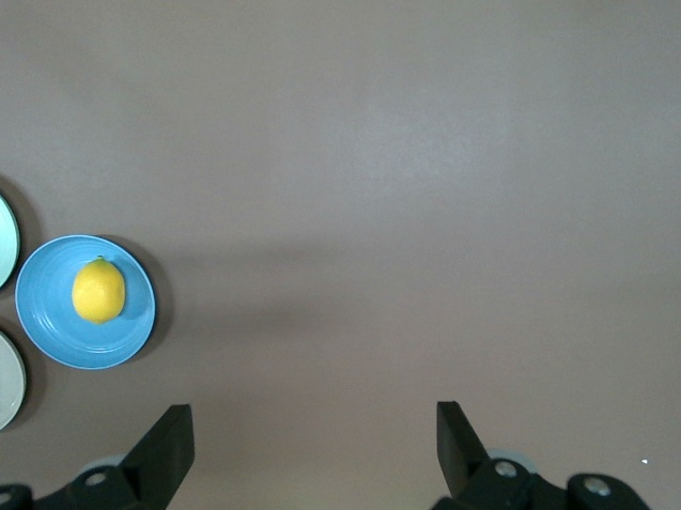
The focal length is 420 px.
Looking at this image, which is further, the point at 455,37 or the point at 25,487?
the point at 455,37

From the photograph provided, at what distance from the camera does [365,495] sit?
649 millimetres

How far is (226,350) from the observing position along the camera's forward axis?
0.62 metres

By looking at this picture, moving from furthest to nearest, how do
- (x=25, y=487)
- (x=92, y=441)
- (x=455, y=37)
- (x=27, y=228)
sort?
(x=92, y=441), (x=27, y=228), (x=455, y=37), (x=25, y=487)

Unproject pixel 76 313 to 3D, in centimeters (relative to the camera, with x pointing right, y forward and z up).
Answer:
(-38.5, 60.1, -8.6)

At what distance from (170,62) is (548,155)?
1.754ft

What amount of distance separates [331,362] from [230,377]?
0.16 metres

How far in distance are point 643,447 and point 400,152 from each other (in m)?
0.59

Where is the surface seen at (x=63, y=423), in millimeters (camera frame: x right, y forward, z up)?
(-429, 637, -262)

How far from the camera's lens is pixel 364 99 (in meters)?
0.56

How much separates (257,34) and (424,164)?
11.24 inches

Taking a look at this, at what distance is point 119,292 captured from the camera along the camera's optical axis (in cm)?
56.4

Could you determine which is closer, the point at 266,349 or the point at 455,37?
the point at 455,37

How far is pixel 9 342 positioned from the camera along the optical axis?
0.60 meters

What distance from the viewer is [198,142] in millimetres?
575

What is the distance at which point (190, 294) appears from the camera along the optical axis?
0.61m

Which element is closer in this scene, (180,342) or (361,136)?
(361,136)

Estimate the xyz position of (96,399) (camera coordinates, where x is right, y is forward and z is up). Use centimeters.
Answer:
(-37.4, 63.1, -22.2)

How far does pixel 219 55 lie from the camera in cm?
55.8

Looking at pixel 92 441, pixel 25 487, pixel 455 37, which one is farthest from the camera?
pixel 92 441

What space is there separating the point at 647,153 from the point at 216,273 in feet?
2.07

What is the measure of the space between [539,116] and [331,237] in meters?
0.33

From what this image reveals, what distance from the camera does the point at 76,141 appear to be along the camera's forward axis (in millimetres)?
576
